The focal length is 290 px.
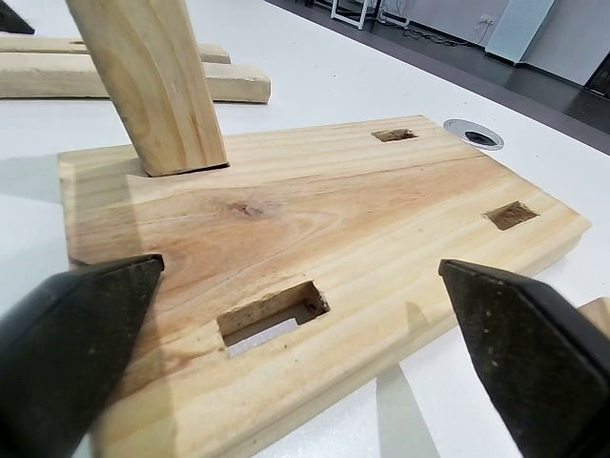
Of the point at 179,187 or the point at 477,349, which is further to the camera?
the point at 179,187

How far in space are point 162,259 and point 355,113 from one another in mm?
240

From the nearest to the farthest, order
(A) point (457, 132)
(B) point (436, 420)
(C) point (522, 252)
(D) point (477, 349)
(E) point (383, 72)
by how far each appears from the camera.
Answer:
(D) point (477, 349) → (B) point (436, 420) → (C) point (522, 252) → (A) point (457, 132) → (E) point (383, 72)

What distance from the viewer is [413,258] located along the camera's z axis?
0.122 metres

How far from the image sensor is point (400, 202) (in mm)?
148

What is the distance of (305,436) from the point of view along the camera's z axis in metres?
0.088

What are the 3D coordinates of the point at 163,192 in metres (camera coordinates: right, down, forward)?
(-0.061, -0.023, 0.125)

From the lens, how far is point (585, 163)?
0.295 metres

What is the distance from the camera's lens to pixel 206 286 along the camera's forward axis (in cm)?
9.8

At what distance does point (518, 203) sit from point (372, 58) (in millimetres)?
356

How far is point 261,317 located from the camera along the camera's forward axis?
109mm

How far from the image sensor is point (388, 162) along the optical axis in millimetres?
174

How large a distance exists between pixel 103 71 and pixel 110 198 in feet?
0.153

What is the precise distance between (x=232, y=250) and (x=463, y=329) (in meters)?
0.081

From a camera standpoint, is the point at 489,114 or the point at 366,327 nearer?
the point at 366,327

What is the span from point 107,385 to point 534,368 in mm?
95

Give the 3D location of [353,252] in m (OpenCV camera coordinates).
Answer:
(0.020, 0.003, 0.119)

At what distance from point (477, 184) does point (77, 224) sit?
0.653 feet

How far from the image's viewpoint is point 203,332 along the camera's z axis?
0.286ft

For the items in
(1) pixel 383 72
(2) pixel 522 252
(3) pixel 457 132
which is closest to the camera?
(2) pixel 522 252

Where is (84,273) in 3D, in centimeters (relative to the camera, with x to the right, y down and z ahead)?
(-5.0, 0.6, 6.6)

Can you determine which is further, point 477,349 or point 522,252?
point 522,252

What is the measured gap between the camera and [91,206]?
0.113 meters
